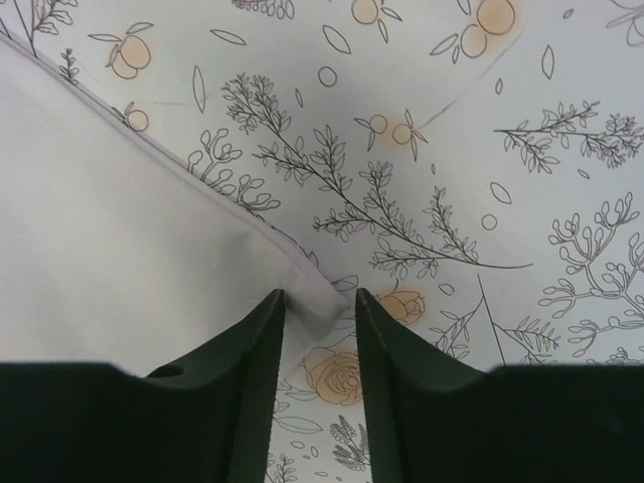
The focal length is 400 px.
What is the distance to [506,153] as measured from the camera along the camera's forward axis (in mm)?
140

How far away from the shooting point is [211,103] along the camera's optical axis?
0.129 meters

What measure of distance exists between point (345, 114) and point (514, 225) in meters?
0.077

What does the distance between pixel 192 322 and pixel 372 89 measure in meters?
0.109

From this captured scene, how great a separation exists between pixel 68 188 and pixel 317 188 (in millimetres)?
86

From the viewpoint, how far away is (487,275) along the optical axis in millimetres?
156

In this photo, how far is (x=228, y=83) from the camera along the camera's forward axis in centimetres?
12.7

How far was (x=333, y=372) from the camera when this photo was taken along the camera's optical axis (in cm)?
16.7

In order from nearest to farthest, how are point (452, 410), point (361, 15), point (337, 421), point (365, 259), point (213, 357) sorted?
1. point (452, 410)
2. point (213, 357)
3. point (361, 15)
4. point (365, 259)
5. point (337, 421)

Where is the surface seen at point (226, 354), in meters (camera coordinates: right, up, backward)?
(-0.021, -0.023, -0.085)

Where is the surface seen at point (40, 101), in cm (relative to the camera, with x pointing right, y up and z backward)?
(-9.0, 4.6, -12.5)

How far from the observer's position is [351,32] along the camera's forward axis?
0.409 ft

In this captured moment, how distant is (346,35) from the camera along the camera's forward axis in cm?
12.5

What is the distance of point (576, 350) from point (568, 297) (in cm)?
2.8

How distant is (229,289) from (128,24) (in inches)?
3.67

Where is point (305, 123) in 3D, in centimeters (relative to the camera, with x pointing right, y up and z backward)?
(-0.6, 4.1, -13.3)

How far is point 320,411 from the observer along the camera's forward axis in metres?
0.173

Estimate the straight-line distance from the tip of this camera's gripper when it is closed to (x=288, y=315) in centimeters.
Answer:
1.6

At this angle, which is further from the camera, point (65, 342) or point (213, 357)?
point (65, 342)

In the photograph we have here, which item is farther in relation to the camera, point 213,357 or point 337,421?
point 337,421

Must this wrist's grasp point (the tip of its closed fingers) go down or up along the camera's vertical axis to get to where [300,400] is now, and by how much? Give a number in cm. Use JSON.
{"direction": "down", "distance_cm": 4.8}

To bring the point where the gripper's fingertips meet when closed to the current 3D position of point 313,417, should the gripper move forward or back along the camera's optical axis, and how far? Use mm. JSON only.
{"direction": "forward", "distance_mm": 25}

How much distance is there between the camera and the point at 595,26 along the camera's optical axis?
128 mm

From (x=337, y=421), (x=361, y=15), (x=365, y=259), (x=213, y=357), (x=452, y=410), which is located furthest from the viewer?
(x=337, y=421)

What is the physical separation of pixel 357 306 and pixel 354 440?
8.7 centimetres

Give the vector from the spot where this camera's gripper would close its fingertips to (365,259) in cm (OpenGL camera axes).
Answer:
(1.8, 1.4, -0.1)

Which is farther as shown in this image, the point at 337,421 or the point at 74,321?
the point at 337,421
